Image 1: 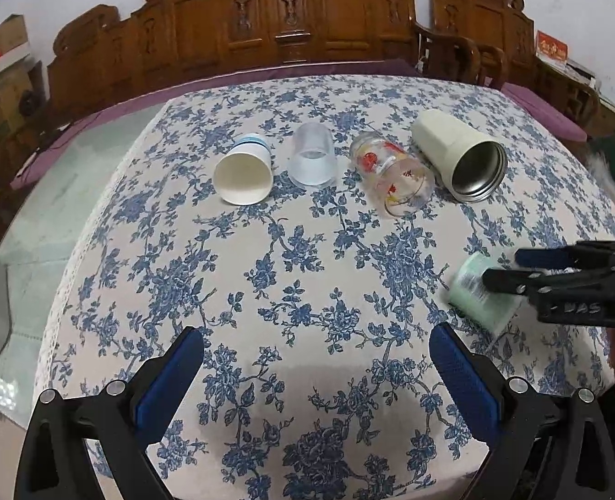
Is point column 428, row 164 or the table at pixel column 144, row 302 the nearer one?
the table at pixel column 144, row 302
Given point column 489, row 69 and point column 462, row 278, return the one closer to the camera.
point column 462, row 278
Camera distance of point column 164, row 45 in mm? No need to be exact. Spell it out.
nine hundred ninety-three millimetres
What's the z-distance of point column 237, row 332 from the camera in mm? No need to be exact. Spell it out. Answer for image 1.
two hundred thirty-one millimetres
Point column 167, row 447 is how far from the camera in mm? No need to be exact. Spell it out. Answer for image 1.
one hundred sixty-seven millimetres
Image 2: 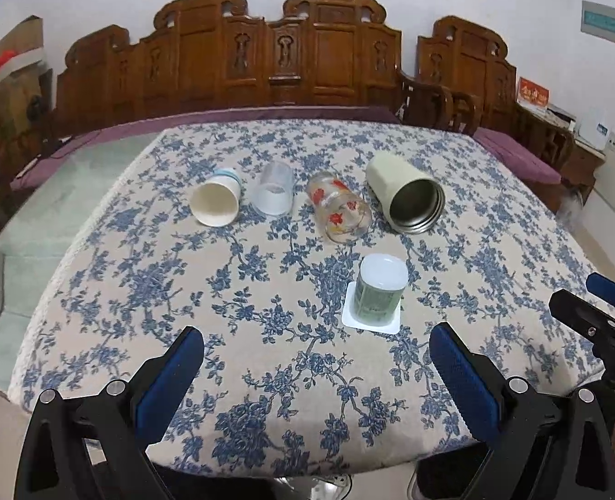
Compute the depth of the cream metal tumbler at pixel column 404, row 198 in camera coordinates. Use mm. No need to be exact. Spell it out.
four hundred eight millimetres
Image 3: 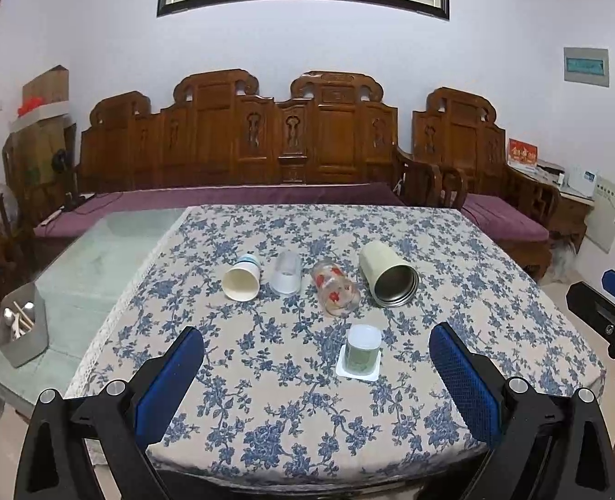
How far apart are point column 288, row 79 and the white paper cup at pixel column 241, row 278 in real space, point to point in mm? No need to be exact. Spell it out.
one thousand three hundred forty-eight millimetres
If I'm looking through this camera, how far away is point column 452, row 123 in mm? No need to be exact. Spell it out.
one thousand four hundred thirty-nine millimetres
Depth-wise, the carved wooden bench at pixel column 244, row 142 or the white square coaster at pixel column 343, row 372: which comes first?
the white square coaster
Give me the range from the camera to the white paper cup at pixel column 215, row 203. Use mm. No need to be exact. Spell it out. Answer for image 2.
three hundred seventy-nine millimetres
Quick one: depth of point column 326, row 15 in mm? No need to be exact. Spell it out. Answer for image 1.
nine hundred sixty-four millimetres
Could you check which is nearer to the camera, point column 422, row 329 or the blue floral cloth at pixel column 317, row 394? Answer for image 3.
the blue floral cloth at pixel column 317, row 394
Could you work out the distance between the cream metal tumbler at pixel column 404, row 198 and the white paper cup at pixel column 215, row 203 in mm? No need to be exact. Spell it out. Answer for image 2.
two hundred eighty millimetres
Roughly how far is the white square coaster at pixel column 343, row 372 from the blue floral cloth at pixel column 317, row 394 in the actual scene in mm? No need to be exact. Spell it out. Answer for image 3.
fifty-four millimetres
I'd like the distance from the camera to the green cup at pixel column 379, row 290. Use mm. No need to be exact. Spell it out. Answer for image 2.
two hundred forty-five millimetres
